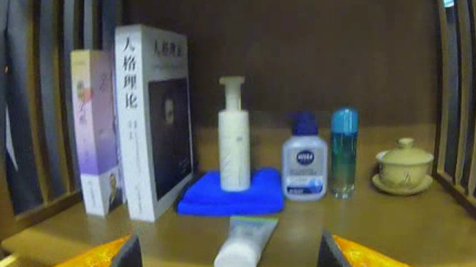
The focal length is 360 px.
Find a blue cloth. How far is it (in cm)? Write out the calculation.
Pixel: (210, 196)
Edges: (183, 194), (282, 191)
Size in the image = √((282 − 183)² + (194 − 191)²) = 99 px
Actual size ≈ 12.9 cm
Depth = focal length × actual size ÷ size in the image = 360 × 12.9 ÷ 99 = 46.9 cm
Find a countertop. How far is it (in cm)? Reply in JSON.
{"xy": [404, 239], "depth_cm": 33.0}
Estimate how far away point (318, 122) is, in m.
0.568
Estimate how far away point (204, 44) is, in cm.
60.0
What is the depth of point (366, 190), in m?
0.491
